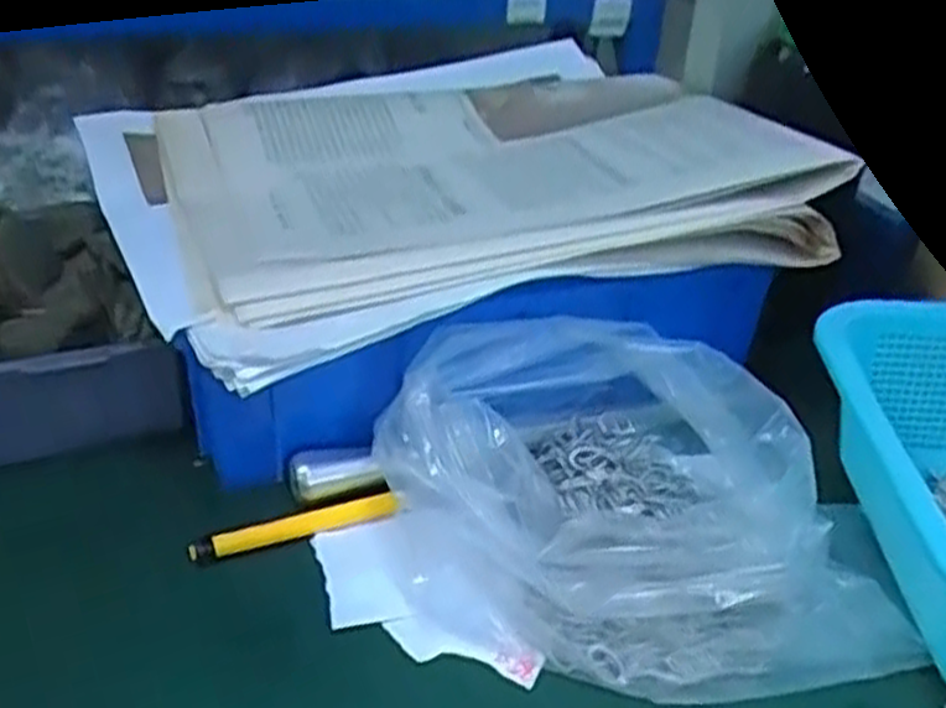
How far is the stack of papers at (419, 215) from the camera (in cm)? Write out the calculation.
Edges: (129, 270), (858, 155)
Actual size ~ 34.2 cm
Apparent size = sqrt((858 - 129)**2 + (270 - 155)**2) = 738 px
Focal length ~ 970 px
Distance from the camera = focal length * actual size / apparent size = 970 * 34.2 / 738 = 45.0 cm
